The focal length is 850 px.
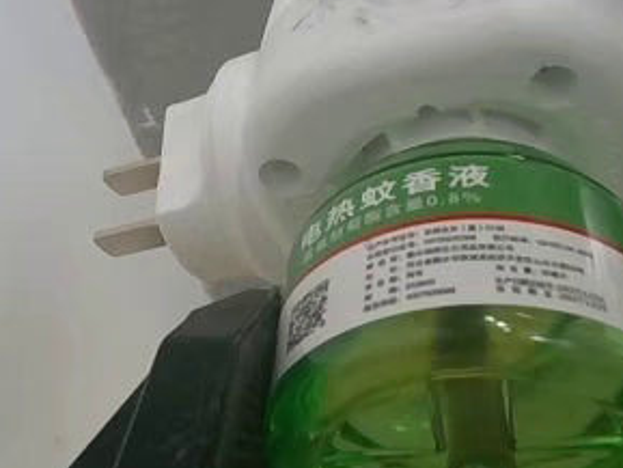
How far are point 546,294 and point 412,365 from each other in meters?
0.01

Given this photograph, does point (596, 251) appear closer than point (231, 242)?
Yes

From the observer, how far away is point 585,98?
9.3cm

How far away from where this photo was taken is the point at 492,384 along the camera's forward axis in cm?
7.1

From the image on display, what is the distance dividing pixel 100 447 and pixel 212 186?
2.01 inches

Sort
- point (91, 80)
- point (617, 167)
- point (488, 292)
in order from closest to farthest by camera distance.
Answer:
point (488, 292) → point (617, 167) → point (91, 80)

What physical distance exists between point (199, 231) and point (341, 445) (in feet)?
0.16

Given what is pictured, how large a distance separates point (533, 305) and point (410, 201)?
0.02m

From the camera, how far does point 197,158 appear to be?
0.12m

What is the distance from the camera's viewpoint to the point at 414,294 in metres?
0.07

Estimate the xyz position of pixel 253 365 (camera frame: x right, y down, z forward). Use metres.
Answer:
(-0.005, 0.012, 0.078)

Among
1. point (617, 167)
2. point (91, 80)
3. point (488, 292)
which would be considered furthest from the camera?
point (91, 80)

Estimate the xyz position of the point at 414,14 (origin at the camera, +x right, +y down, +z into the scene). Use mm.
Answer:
(11, -24, 92)

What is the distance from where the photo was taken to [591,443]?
0.08 metres

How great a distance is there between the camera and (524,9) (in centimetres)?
8.8

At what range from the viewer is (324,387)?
0.07m

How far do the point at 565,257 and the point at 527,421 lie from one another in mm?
15

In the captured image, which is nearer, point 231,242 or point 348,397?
point 348,397

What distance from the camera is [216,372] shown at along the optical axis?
7.3 centimetres

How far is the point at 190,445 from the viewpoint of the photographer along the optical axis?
6.6 cm

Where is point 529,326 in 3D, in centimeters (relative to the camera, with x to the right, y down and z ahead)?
(1.8, 0.8, 6.9)

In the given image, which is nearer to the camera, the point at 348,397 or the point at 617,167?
the point at 348,397

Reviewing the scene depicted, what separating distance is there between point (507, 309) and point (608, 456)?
0.79 inches
